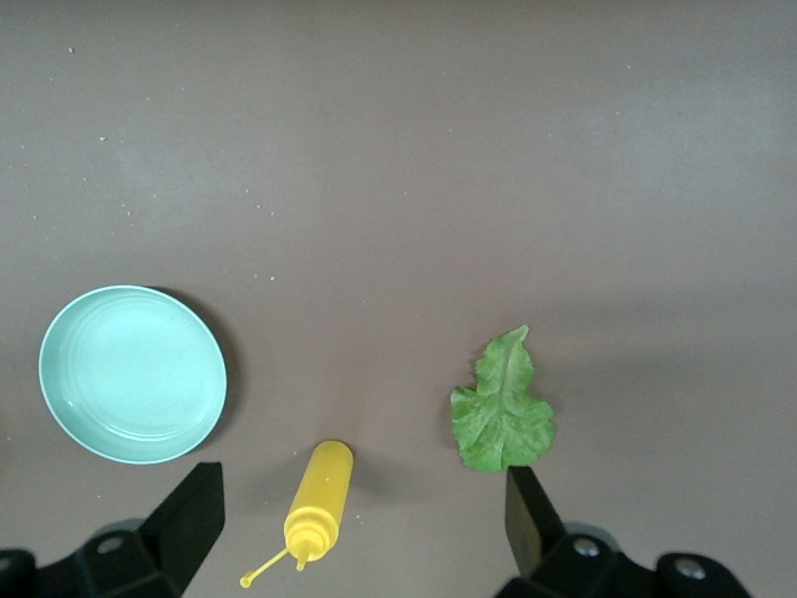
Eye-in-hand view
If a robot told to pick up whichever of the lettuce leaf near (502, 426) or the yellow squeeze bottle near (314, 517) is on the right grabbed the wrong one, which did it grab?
The yellow squeeze bottle
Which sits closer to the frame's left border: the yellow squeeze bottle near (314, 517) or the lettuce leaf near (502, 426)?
The yellow squeeze bottle
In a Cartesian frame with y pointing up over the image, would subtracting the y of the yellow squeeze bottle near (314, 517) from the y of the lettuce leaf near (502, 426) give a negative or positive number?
Positive
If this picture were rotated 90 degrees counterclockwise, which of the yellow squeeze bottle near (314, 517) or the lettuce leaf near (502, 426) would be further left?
The lettuce leaf
